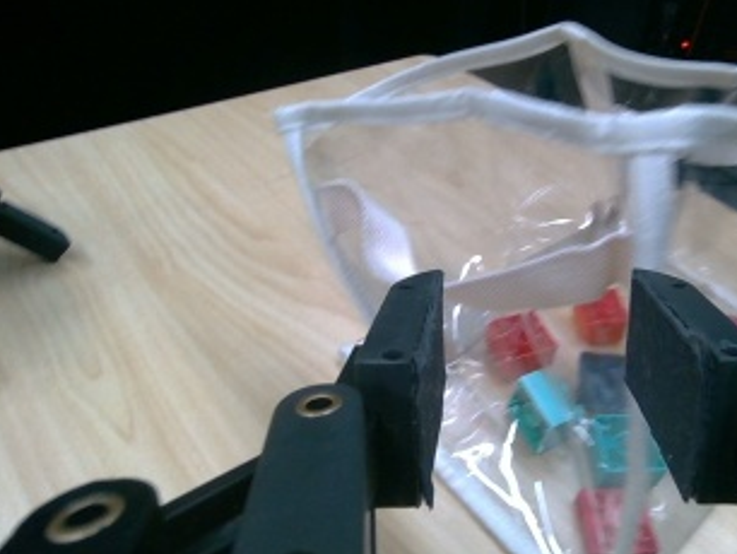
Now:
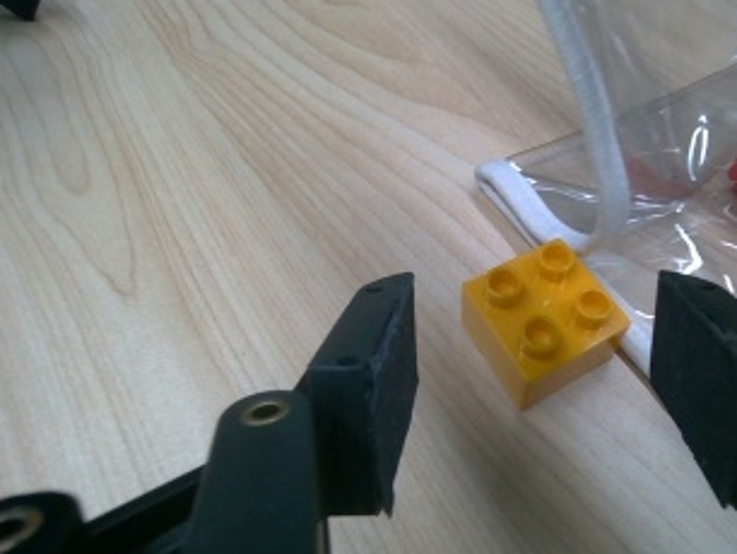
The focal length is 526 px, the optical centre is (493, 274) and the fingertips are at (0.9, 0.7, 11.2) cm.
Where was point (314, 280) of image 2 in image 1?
[241, 420]
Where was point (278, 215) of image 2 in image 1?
[220, 383]
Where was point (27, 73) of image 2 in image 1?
[54, 299]
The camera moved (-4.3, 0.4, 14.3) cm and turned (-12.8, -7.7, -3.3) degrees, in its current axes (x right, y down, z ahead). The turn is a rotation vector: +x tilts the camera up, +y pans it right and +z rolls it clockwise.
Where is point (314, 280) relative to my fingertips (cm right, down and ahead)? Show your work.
Match in image 1: (241, 420)
Lens distortion: small, but the point shifts too little to triangulate reliably
Depth ≈ 15.4 cm
Right of the camera = (x − centre x) × depth / focal length = (314 − 493) × 15.4 / 526 = -5.2 cm
Down from the camera = (y − centre y) × depth / focal length = (280 − 274) × 15.4 / 526 = 0.2 cm
Offset = (right, down, depth) − fingertips = (-5.2, 0.2, 15.4) − (0.9, 0.7, 11.2) = (-6.1, -0.5, 4.2) cm
Between the fingers? no
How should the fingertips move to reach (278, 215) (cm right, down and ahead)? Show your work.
Match in image 1: (220, 383)
Lens distortion: small
Without the rotation = (220, 383) rotated by (12.8, 7.7, 3.3) degrees = (306, 248)
Disparity in y = 248 − 215 = 33 px
Pixels from centre = 248 − 274 = -26 px
Depth = (focal length × move down − pixels from centre × move ahead) / disparity = (526 × 0.4 − (-26) × 14.3) / 33 = (210.4 − (-371.8)) / 33 = 582.2 / 33 = 17.6 cm
Right of the camera = (x − centre x) × depth / focal length = (278 − 493) × 17.6 / 526 = -7.2 cm
Down from the camera = (y − centre y) × depth / focal length = (215 − 274) × 17.6 / 526 = -2.0 cm
Offset = (right, down, depth) − fingertips = (-7.2, -2.0, 17.6) − (0.9, 0.7, 11.2) = (-8.1, -2.7, 6.4) cm
Between the fingers? no
